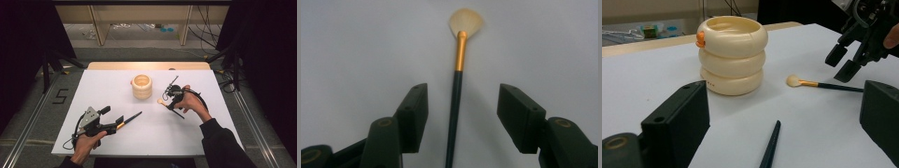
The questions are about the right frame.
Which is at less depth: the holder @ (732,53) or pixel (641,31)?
The holder @ (732,53) is closer.
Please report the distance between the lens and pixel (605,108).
Somewhere near 281 mm.
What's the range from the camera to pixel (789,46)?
It's about 506 mm away.
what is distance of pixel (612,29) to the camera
About 2140 mm from the camera.
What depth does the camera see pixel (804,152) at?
Approximately 240 mm.
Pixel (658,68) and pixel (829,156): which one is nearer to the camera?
Should be pixel (829,156).
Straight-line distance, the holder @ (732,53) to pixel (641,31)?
approx 2108 mm
